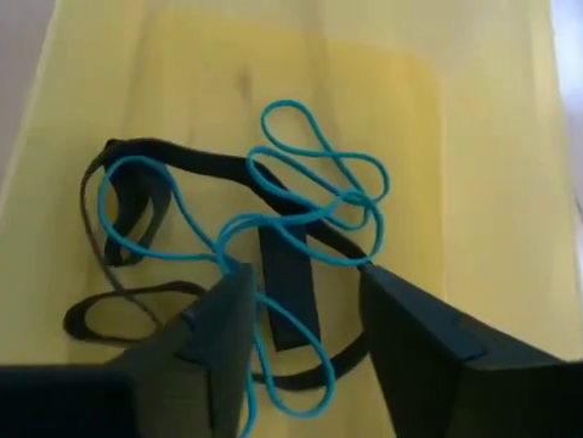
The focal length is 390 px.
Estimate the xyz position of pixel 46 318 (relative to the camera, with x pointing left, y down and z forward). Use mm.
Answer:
(102, 41, 160)

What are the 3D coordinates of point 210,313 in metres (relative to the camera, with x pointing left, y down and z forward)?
(0.015, 0.017, 0.073)

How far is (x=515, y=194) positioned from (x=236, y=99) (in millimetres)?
162

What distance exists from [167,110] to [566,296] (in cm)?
23.1

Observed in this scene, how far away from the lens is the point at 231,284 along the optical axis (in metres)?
0.088

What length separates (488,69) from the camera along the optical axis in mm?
242

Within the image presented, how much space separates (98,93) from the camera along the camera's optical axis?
0.614 ft

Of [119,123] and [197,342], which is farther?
[119,123]

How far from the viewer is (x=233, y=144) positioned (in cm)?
19.6

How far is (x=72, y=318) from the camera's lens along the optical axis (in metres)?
0.156

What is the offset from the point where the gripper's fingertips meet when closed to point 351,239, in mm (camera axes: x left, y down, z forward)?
(-23, -8, 87)

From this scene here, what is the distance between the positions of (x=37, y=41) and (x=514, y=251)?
0.266 meters

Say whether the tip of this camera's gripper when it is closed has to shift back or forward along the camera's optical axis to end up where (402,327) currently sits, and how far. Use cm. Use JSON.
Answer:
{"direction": "back", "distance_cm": 2.8}

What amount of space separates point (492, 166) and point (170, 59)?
18.4 cm

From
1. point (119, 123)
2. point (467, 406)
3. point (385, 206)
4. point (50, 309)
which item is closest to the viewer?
point (467, 406)

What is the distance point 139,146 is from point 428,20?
0.624ft

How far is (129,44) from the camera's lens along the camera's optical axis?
19.6 centimetres

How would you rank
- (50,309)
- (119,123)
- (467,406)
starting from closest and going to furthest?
1. (467,406)
2. (50,309)
3. (119,123)

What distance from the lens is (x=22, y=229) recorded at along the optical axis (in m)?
0.165

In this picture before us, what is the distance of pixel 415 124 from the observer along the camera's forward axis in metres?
0.222

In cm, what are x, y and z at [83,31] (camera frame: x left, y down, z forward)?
(10.4, -9.4, 19.3)

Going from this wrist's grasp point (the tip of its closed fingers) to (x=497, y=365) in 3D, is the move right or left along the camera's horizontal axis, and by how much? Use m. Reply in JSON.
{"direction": "right", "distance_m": 0.024}

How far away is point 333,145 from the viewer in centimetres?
20.8

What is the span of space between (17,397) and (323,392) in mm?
156

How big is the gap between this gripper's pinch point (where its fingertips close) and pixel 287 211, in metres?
0.073

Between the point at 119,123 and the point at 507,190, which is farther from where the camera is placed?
the point at 507,190

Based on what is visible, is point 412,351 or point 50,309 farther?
point 50,309
